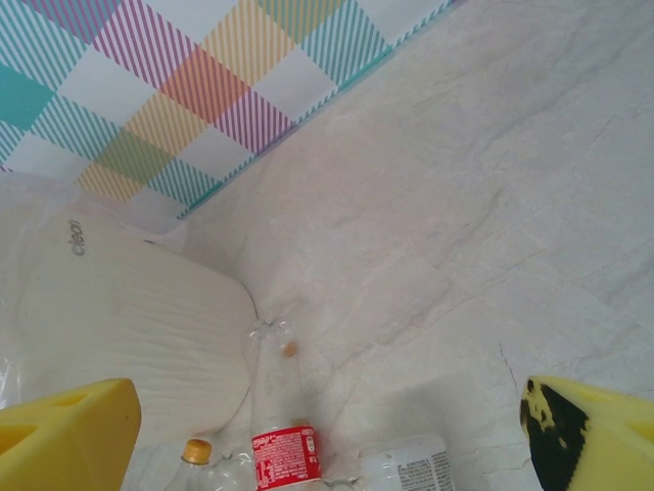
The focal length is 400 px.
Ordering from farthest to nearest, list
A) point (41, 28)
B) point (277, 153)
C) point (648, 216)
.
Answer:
point (277, 153) > point (41, 28) > point (648, 216)

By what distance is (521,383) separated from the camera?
1.012 ft

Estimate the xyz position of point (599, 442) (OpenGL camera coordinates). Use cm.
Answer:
(4.7, -3.3, -6.8)

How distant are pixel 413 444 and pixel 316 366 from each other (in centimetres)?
15.9

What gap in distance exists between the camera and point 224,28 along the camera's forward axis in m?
0.479

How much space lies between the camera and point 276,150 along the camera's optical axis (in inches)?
23.74

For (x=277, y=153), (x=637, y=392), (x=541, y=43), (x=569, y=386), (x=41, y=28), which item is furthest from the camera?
(x=277, y=153)

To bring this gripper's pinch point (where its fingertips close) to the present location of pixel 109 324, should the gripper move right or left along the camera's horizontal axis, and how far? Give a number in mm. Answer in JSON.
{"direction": "left", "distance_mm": 184}

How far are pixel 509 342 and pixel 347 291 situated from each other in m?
0.172

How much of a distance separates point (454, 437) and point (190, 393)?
25.3 cm

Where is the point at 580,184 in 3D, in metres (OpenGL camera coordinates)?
(0.212, 0.051, -0.326)

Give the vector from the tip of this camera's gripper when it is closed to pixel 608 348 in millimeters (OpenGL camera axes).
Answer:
(202, -37, -189)

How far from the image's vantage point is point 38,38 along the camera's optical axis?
0.452 m

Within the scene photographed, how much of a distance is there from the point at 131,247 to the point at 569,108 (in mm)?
418

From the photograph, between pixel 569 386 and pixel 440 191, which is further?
pixel 440 191

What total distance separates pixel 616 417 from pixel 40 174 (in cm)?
74.4

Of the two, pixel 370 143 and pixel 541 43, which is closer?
pixel 541 43

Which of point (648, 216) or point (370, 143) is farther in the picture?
point (370, 143)

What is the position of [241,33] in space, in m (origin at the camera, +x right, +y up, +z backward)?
(-0.099, 0.261, -0.488)

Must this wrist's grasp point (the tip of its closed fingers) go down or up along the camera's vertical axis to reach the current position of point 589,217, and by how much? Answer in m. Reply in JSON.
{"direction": "up", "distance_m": 0.058}

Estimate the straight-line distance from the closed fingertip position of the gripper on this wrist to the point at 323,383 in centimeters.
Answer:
34.6

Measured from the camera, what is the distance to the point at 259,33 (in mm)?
492

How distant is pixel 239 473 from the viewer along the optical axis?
43.7 centimetres

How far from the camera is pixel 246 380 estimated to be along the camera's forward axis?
462mm

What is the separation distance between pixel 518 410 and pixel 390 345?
0.122 metres

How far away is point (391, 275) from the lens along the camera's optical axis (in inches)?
16.18

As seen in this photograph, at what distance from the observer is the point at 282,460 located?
1.174 ft
